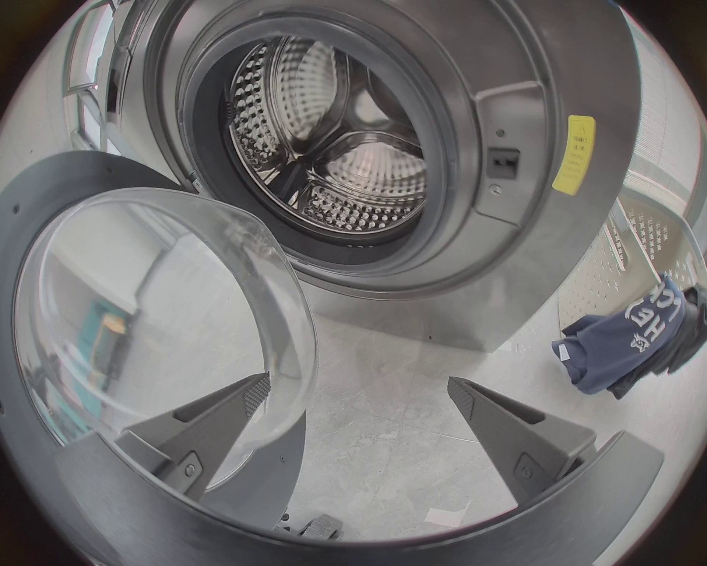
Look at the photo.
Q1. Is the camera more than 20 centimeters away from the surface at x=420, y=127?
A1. no

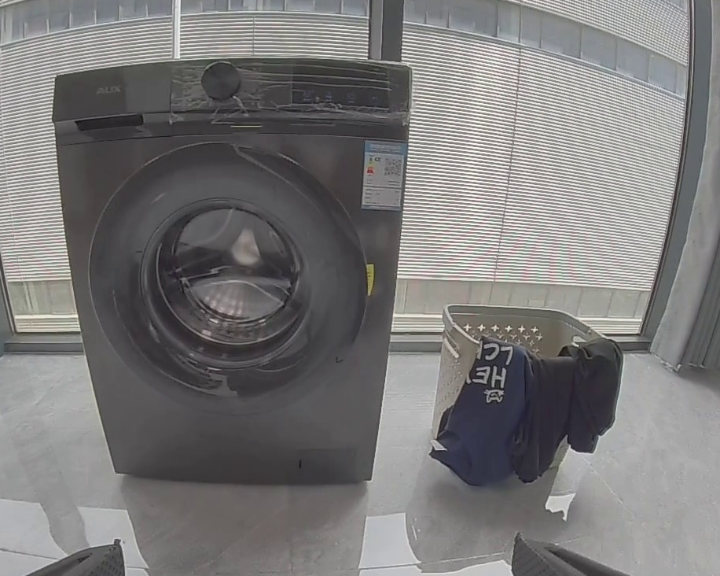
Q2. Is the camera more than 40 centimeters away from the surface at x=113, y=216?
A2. yes

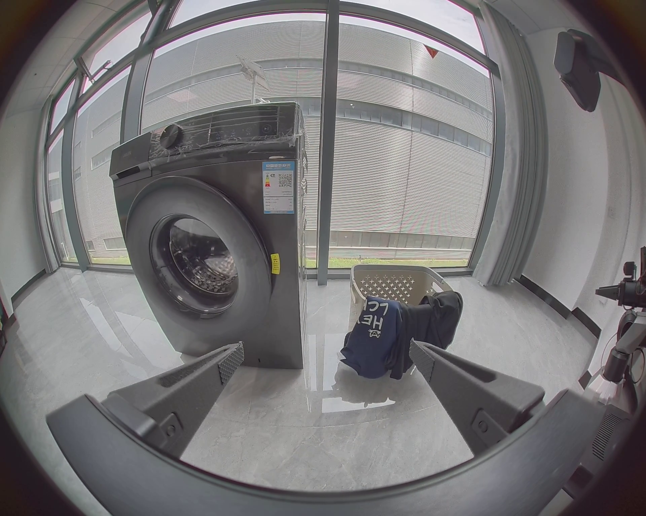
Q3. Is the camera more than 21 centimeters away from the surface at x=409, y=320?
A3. yes

